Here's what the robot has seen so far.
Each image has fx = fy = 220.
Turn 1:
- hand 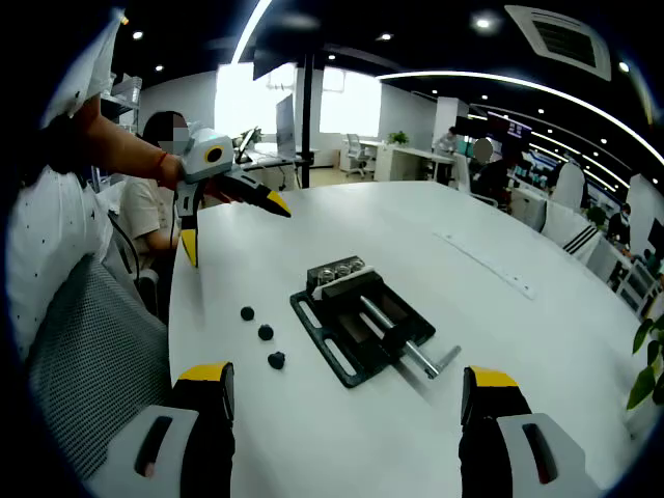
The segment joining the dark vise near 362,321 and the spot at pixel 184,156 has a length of 32 cm.
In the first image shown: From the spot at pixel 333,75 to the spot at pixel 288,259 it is 472 cm.
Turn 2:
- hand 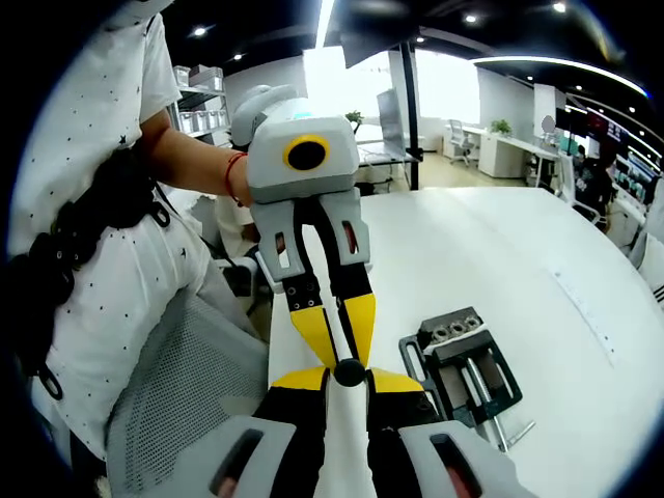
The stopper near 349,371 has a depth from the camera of 11 cm.
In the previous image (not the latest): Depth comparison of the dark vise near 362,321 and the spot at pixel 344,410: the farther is the dark vise near 362,321.
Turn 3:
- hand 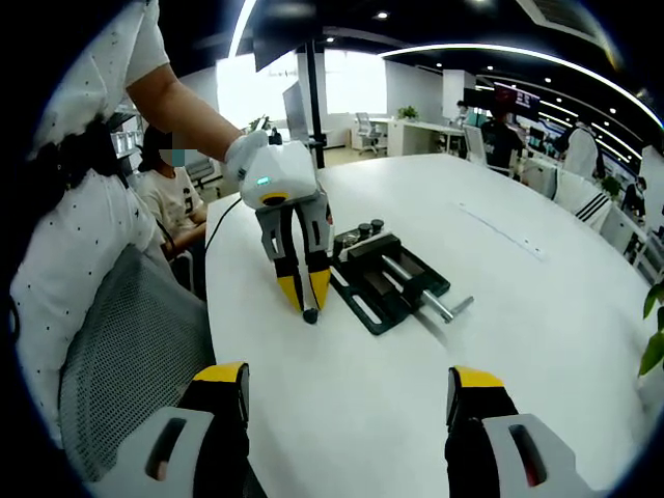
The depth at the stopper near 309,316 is 26 cm.
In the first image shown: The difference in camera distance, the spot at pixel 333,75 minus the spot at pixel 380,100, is -61 cm.
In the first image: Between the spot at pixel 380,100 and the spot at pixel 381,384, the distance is 527 cm.
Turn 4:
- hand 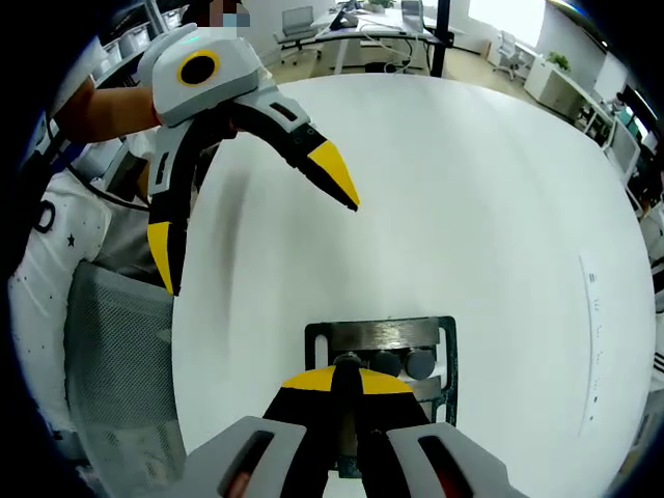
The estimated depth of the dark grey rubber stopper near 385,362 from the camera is 13 cm.
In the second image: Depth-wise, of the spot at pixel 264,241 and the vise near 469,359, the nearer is the spot at pixel 264,241.
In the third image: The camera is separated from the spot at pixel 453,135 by 267 cm.
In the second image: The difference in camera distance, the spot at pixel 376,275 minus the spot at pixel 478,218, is -11 cm.
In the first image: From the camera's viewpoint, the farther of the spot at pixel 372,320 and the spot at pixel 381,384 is the spot at pixel 372,320.
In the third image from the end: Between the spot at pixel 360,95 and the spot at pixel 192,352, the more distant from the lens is the spot at pixel 360,95.
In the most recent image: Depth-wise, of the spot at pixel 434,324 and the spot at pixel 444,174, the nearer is the spot at pixel 434,324.
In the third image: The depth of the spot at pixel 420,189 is 57 cm.
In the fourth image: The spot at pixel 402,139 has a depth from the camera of 27 cm.
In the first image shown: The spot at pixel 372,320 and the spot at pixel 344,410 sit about 10 cm from each other.
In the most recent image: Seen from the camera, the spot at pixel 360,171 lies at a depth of 26 cm.
